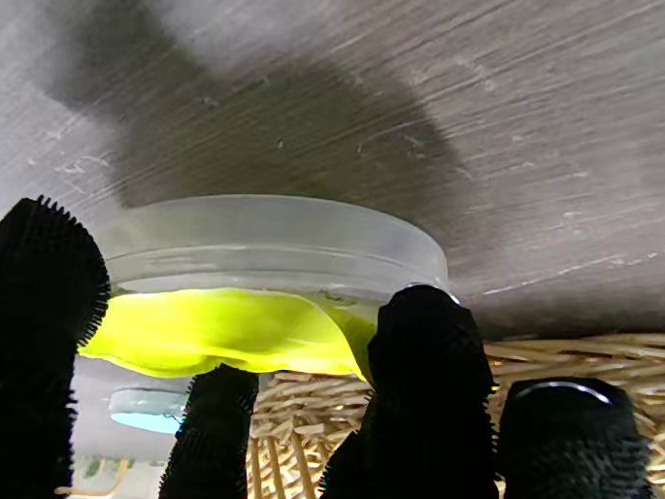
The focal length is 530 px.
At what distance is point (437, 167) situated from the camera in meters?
0.116

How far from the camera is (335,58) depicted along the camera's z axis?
0.091 meters

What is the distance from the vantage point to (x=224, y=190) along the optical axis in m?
0.129

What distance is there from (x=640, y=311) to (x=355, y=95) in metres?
0.128

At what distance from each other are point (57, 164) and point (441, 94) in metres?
0.091

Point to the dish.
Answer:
(267, 246)

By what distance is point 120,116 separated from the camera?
0.357 ft

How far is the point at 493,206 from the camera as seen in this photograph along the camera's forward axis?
0.127m

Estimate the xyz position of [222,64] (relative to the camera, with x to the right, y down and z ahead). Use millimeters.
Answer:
(-19, -32, 94)

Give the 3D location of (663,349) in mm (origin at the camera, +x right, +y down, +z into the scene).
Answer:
(109, 33, 179)

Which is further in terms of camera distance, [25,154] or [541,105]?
[25,154]

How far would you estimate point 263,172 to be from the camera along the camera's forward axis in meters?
0.114

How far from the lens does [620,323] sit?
184mm

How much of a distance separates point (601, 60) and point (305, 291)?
0.208ft

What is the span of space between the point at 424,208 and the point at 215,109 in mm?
52

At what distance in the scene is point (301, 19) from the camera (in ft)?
0.276

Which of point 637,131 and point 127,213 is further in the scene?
point 127,213

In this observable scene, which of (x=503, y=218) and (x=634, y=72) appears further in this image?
(x=503, y=218)
